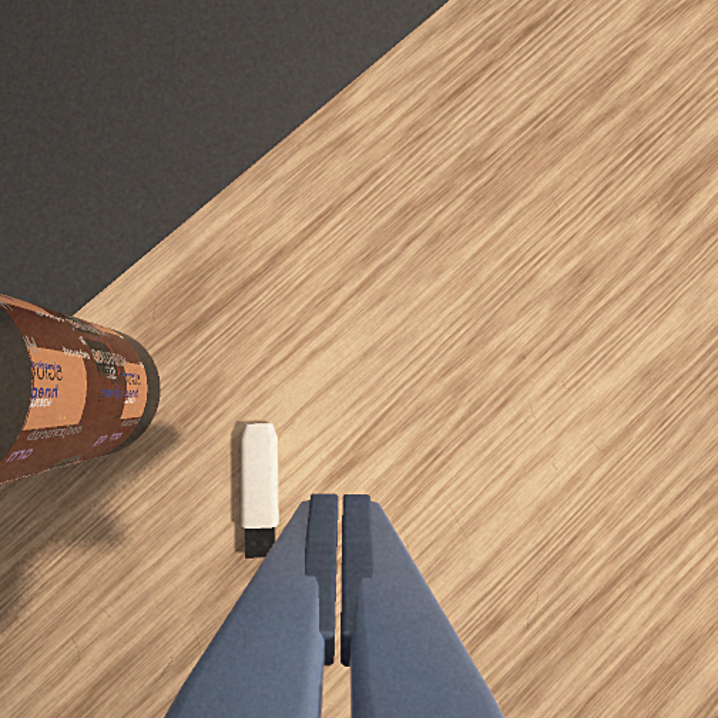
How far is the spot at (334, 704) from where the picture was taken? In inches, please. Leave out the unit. 7.5
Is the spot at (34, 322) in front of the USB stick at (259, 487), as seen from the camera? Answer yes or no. Yes.
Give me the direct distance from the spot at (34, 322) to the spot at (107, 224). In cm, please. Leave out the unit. 9.8
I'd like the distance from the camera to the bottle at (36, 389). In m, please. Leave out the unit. 0.110
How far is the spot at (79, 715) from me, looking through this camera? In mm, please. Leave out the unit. 183
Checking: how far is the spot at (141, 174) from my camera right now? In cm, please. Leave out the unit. 20.2
